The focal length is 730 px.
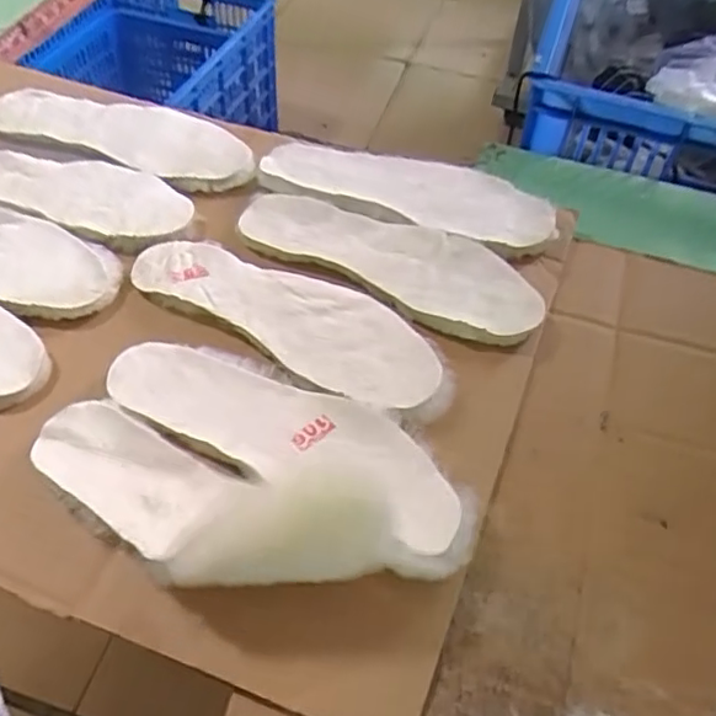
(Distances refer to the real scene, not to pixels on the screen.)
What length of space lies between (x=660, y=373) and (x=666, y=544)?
0.15m

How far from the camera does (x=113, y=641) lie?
1094 mm

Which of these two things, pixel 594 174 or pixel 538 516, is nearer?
pixel 538 516

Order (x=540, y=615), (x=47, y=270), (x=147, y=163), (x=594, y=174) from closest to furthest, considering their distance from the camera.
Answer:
1. (x=540, y=615)
2. (x=47, y=270)
3. (x=147, y=163)
4. (x=594, y=174)

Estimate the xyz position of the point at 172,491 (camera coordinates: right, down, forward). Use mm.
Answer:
(-122, 88, 477)

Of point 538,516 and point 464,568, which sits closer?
point 464,568

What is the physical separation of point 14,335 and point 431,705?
403 millimetres

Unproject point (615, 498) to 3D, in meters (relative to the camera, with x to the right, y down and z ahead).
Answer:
(0.183, 0.100, 0.517)

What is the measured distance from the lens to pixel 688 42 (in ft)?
3.04

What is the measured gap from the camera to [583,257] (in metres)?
0.67

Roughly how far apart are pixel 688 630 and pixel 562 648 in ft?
0.27

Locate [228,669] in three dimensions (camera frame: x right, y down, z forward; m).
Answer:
(-0.076, 0.183, 0.426)

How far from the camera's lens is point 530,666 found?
0.44 m

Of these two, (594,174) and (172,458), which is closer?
(172,458)

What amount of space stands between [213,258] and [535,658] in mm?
395

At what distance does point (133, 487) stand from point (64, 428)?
7.2 centimetres

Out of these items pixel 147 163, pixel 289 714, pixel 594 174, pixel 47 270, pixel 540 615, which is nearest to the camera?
pixel 289 714

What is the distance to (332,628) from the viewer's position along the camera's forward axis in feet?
1.45

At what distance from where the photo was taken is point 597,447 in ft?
1.80

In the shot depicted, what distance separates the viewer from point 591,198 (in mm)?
790

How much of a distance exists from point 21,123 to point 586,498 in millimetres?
638

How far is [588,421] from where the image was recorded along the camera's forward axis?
559 millimetres

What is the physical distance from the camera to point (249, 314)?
0.58m
